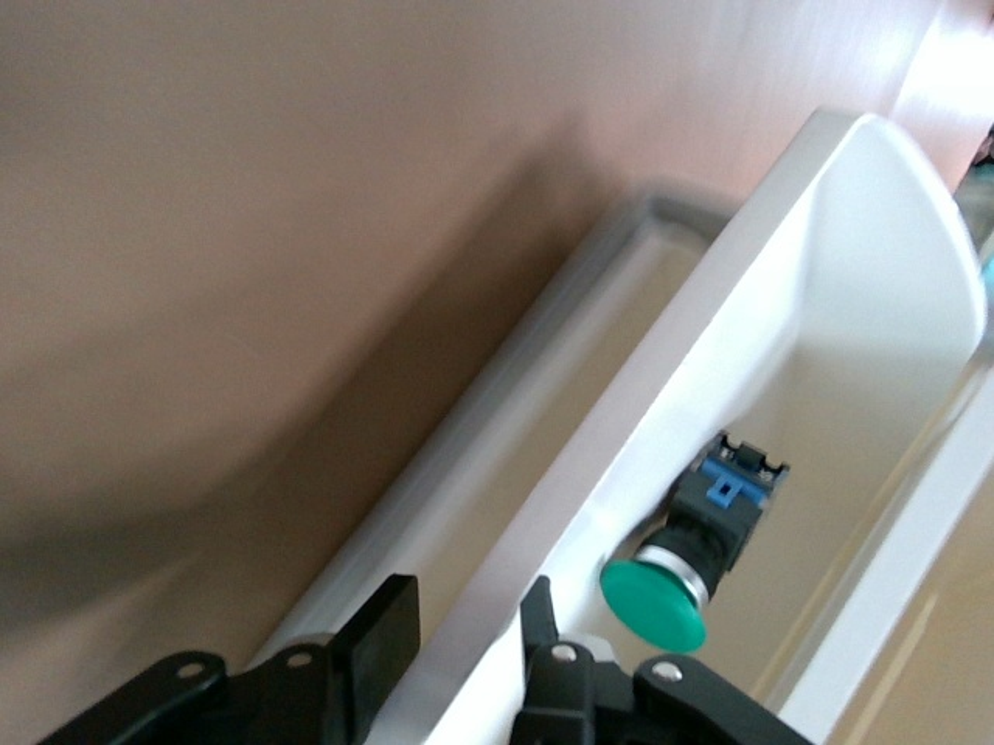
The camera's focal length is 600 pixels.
How broad is the green button? Report lengths in inches.
1.6 inches

